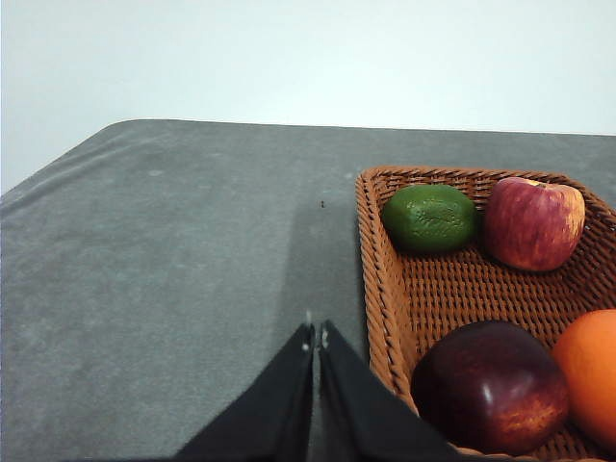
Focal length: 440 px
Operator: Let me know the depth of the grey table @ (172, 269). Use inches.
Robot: about 14.5 inches
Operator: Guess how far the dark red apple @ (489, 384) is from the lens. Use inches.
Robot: about 7.5 inches
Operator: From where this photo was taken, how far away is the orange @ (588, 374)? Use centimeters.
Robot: about 20.7 centimeters
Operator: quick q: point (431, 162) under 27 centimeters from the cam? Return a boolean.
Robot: false
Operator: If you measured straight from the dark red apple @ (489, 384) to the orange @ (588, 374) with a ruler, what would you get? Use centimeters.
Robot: about 5.6 centimeters
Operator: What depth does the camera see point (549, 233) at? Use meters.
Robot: about 0.320 meters
